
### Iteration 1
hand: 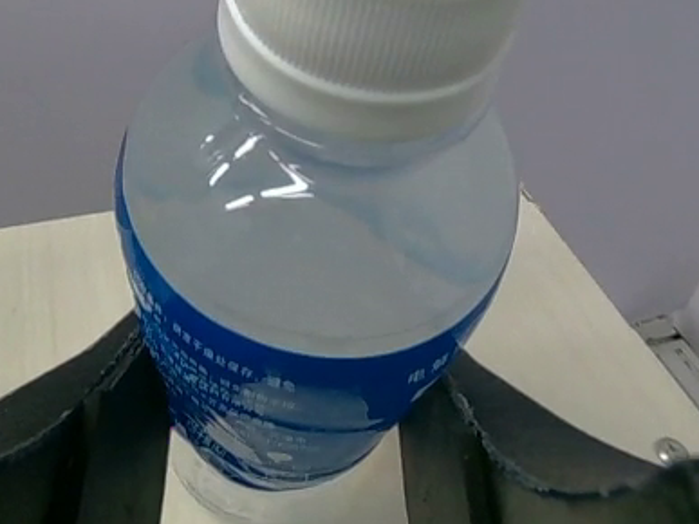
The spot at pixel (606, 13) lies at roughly 47.5 cm from the camera.
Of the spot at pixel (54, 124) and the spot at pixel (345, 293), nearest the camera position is the spot at pixel (345, 293).

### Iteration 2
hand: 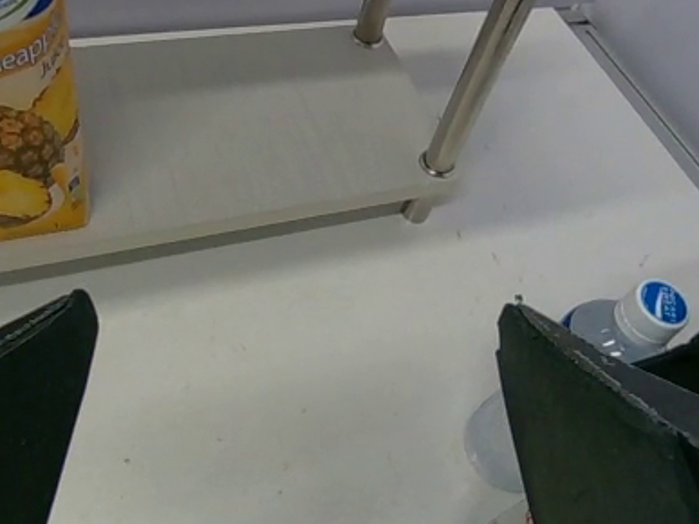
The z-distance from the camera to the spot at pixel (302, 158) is 55.1 cm.
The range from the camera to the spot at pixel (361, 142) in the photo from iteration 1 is 6.8 cm.
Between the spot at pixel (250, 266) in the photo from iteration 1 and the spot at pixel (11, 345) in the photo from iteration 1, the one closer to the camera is the spot at pixel (250, 266) in the photo from iteration 1.
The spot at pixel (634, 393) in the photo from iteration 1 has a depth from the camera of 27.6 cm.
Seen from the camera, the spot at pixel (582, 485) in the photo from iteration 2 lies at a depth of 10.5 cm.
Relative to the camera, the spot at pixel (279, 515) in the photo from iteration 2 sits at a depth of 46.1 cm.
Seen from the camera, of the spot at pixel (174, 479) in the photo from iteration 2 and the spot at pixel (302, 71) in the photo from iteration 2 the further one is the spot at pixel (302, 71) in the photo from iteration 2.
